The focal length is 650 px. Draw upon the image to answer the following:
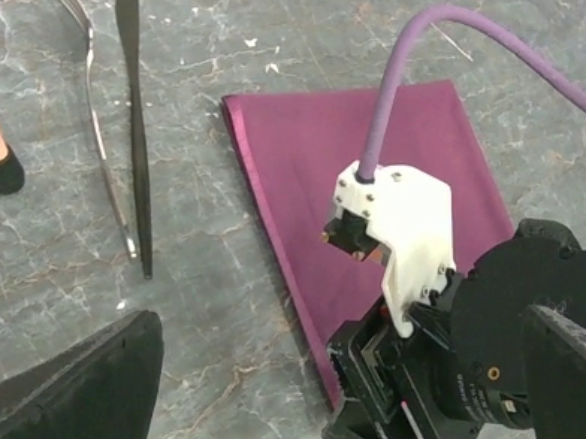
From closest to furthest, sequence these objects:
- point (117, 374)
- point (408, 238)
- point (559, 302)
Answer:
point (117, 374)
point (559, 302)
point (408, 238)

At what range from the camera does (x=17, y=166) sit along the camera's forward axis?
360 millimetres

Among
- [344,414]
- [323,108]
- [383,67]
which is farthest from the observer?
[383,67]

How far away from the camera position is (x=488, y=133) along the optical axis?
613 millimetres

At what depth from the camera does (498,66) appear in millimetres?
659

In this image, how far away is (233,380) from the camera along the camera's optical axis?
39.7cm

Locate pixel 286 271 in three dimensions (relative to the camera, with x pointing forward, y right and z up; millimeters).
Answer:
(436, -4, -35)

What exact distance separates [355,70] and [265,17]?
0.284 ft

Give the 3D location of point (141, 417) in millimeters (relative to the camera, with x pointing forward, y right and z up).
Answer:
(136, -31, -41)

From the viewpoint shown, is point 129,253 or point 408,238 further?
point 129,253

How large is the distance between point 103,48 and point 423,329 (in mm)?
278

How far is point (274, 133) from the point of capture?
18.73 inches

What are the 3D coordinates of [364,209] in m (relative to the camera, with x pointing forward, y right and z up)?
(0.287, 0.032, 0.004)

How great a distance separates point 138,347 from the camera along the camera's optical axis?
13.5 centimetres

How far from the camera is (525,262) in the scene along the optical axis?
0.718 feet

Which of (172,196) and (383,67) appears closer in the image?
(172,196)

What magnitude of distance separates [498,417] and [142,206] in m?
0.24

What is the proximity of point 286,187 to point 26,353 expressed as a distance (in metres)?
0.20

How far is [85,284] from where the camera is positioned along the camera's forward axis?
37.2 centimetres

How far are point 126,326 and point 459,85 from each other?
1.767 ft

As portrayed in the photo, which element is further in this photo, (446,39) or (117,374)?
(446,39)

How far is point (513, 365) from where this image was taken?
8.18 inches
